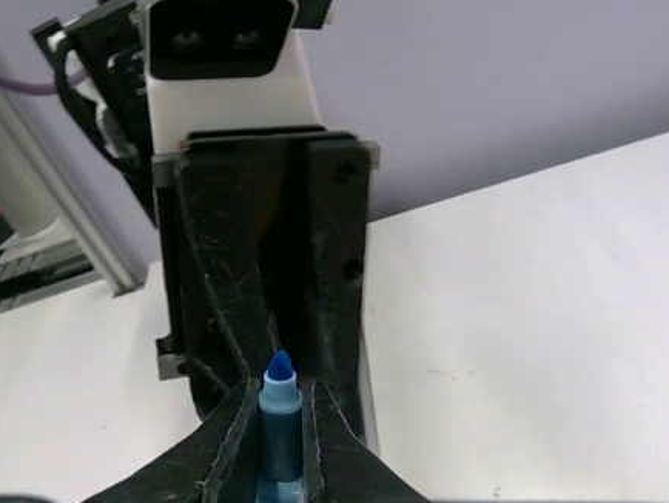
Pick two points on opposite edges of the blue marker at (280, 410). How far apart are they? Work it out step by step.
Physical size ≈ 3.0 cm
Opposite edges: (280, 352), (280, 482)
Size in the image = 482 − 352 = 130 px
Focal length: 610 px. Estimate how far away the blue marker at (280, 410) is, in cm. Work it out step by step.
Depth = focal length × physical size / size in the image = 610 × 3.0 / 130 = 14.1 cm
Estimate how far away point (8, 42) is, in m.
0.622
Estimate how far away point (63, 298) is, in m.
0.875
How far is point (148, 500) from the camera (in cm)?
7.6
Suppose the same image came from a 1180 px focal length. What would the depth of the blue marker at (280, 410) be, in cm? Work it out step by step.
Depth = focal length × physical size / size in the image = 1180 × 3.0 / 130 = 27.2 cm
